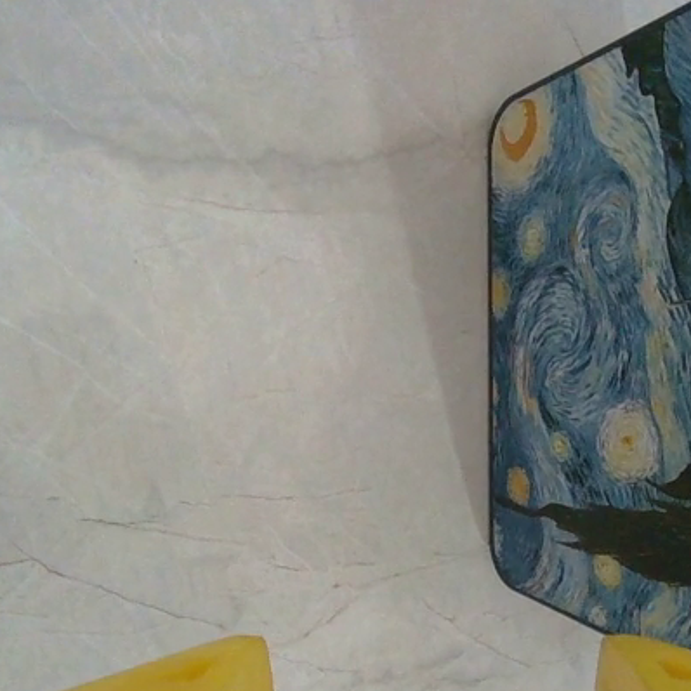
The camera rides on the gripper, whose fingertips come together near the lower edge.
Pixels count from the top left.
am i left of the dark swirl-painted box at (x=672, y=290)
yes

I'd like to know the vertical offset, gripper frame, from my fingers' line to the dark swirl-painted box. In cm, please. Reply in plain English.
In end-effector coordinates, the vertical delta from the gripper's pointing axis to the dark swirl-painted box is 2.3 cm up.

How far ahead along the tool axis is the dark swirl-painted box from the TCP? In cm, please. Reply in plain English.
The approach depth from the fingertips to the dark swirl-painted box is about 10.6 cm.

